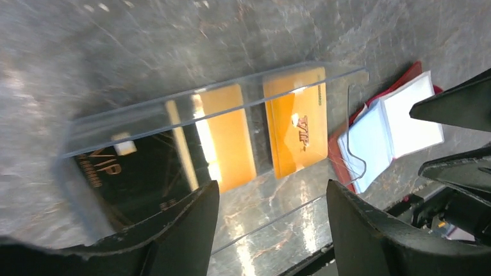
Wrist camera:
Which side of the image would the black VIP card seen at [140, 176] move toward on its way to the gold card seen at [297, 110], the left or the right?
[a] right
[b] left
Answer: [a]
is the black VIP card seen at [140, 176] down or up from the gold card seen at [297, 110] in the photo? choose one
[a] down
[b] up
Answer: [a]
